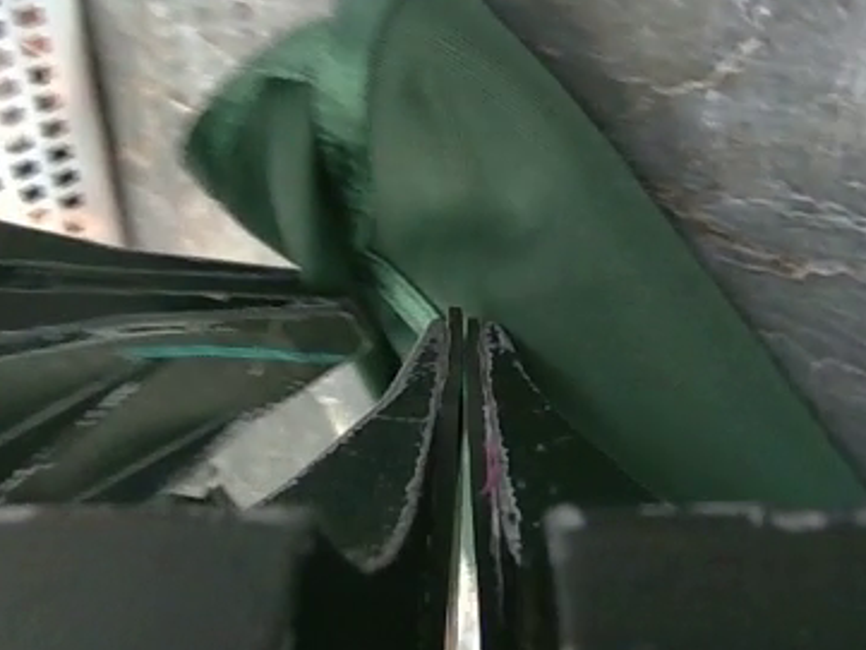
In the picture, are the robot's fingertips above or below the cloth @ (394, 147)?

below

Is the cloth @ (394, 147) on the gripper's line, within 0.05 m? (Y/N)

Y

